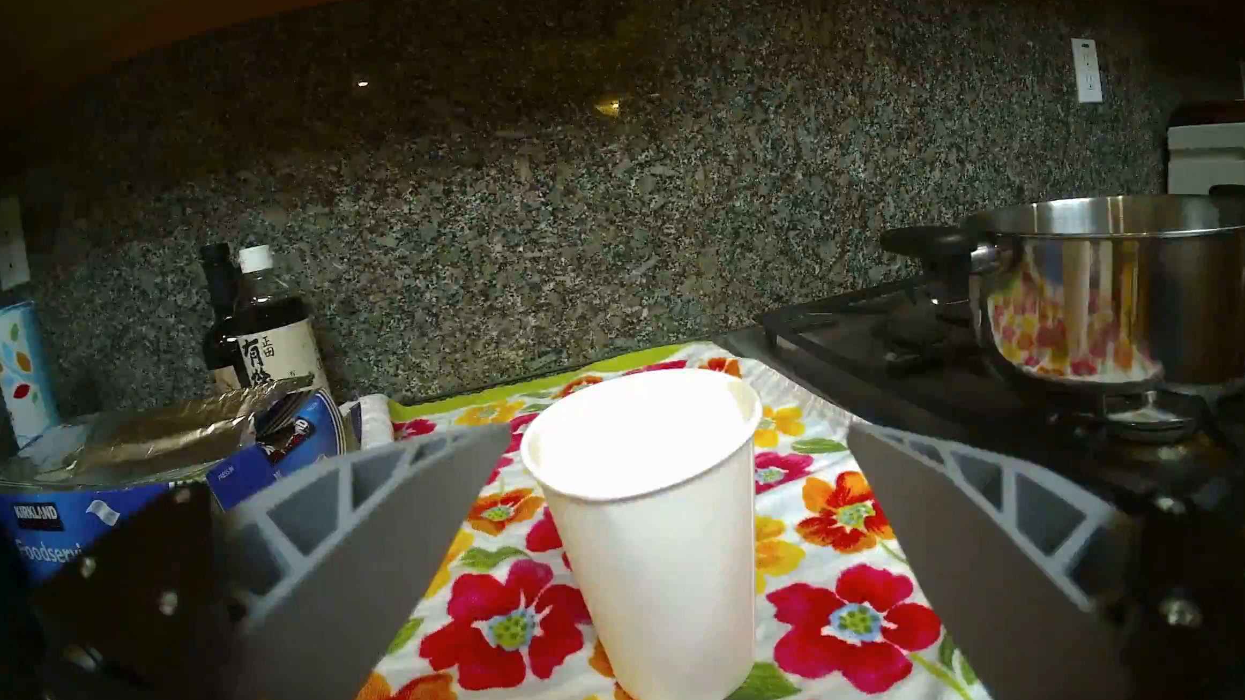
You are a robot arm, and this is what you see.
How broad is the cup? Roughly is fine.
7 cm
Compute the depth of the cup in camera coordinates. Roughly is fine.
It's roughly 15 cm from the lens.
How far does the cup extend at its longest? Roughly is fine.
around 12 cm
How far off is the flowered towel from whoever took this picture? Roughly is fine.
Looks like 20 cm.
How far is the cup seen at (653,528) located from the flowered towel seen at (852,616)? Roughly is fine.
That's roughly 12 cm.
